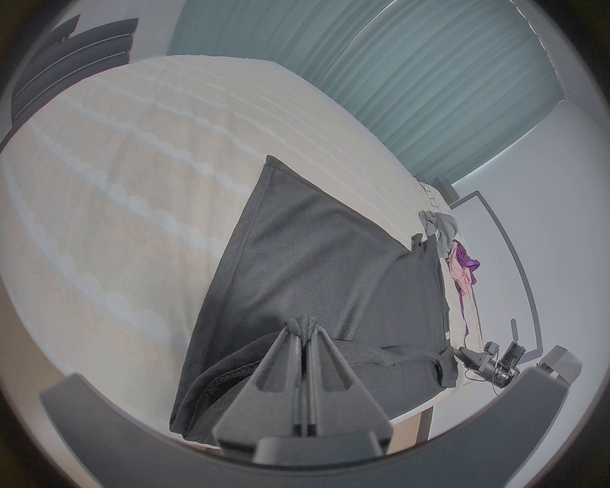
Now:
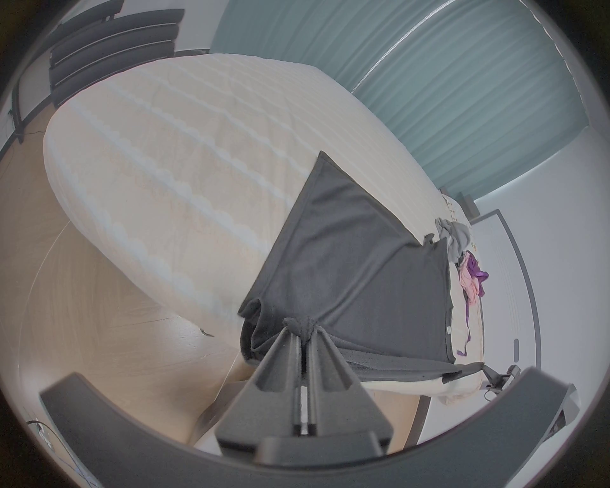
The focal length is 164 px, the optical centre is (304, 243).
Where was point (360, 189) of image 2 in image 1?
[329, 201]
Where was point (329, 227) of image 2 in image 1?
[285, 278]
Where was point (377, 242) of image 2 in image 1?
[359, 275]
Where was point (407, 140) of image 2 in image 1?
[379, 130]
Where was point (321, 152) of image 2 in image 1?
[269, 158]
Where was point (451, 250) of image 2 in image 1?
[440, 246]
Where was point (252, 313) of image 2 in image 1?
[188, 429]
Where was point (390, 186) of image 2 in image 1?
[367, 185]
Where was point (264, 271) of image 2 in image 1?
[187, 377]
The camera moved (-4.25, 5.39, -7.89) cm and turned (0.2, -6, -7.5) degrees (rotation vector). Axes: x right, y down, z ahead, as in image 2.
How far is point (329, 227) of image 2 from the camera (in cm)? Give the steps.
Same point in image 1: (285, 278)
Lens distortion: small
Without the rotation = (285, 278) rotated by (-0.2, 6, 7.5) degrees = (298, 277)
Disparity in y = 277 - 227 = 50 px
Pixels from centre = 277 - 243 = 34 px
Depth = (focal length * move down - pixels from centre * move ahead) / disparity = (164 * 5.39 - 34 * (-7.89)) / 50 = (883.96 - (-268.26)) / 50 = 1152.22 / 50 = 23.0 cm
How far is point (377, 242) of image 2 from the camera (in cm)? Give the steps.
Same point in image 1: (359, 275)
Lens distortion: small
Without the rotation = (359, 275) rotated by (-0.2, 6, 7.5) degrees = (374, 285)
Disparity in y = 285 - 242 = 43 px
Pixels from centre = 285 - 243 = 42 px
Depth = (focal length * move down - pixels from centre * move ahead) / disparity = (164 * 5.39 - 42 * (-7.89)) / 43 = (883.96 - (-331.38)) / 43 = 1215.34 / 43 = 28.3 cm
